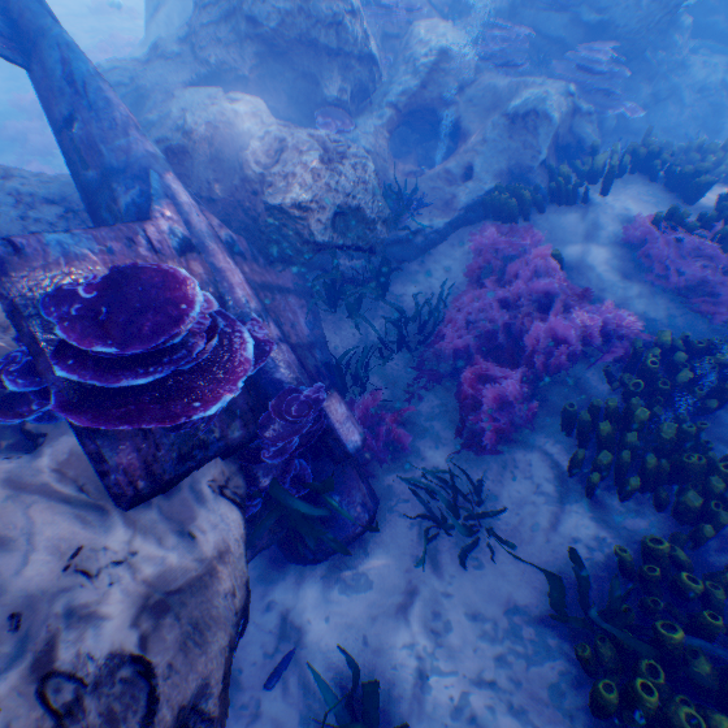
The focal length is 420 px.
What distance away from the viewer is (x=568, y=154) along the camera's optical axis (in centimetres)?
888

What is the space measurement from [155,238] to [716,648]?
656 cm

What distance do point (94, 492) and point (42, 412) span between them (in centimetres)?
108

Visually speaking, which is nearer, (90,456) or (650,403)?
(90,456)

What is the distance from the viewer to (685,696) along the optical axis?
3233 millimetres

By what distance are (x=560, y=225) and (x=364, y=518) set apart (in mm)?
6050

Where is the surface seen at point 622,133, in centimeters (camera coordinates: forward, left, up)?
(1118, -684, 612)

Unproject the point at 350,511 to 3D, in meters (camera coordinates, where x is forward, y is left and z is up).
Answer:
(5.15, 0.17, -1.83)

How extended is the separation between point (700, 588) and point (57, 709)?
15.6 ft

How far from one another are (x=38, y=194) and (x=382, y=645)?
7684 mm

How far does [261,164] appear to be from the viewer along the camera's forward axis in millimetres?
5954

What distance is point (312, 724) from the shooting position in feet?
13.2

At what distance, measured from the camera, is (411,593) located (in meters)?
4.68

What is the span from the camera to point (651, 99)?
36.3 ft

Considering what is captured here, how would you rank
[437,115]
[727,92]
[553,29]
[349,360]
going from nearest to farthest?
[349,360] < [437,115] < [553,29] < [727,92]

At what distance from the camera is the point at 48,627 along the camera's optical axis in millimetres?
2492

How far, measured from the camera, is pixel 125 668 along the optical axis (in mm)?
2553

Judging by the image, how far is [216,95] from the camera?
23.8 feet

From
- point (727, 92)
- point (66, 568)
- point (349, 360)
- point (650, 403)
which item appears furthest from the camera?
point (727, 92)

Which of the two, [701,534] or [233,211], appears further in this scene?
[233,211]

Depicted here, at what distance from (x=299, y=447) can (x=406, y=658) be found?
7.88ft

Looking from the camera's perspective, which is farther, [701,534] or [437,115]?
[437,115]

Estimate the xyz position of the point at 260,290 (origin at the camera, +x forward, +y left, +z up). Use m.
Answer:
(6.10, 1.53, 1.08)
